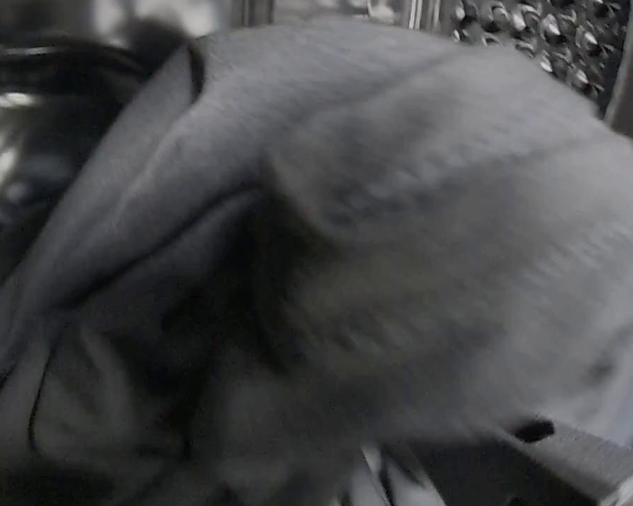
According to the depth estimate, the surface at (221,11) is 6 inches from the camera.
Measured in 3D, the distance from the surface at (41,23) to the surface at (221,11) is 4 inches.
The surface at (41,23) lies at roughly 5 inches from the camera.
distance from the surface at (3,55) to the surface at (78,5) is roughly 2 inches
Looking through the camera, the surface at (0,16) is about 4 inches away.
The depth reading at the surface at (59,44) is 5 inches.
